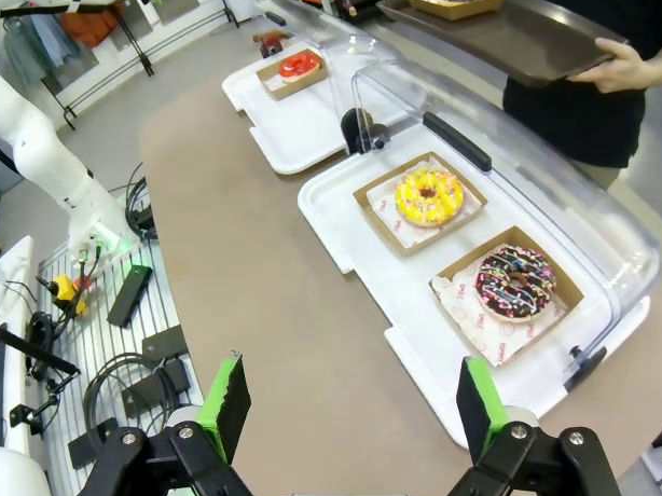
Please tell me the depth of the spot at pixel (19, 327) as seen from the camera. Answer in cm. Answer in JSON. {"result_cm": 78.0}
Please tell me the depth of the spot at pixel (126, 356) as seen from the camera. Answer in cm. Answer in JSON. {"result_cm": 68.8}
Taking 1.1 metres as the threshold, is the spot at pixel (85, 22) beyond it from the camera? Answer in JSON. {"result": true}
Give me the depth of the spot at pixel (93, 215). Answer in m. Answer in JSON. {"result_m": 0.819}
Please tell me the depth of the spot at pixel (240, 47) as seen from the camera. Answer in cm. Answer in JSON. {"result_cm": 284.5}
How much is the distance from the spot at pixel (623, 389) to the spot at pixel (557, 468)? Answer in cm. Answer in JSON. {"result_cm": 39.6}
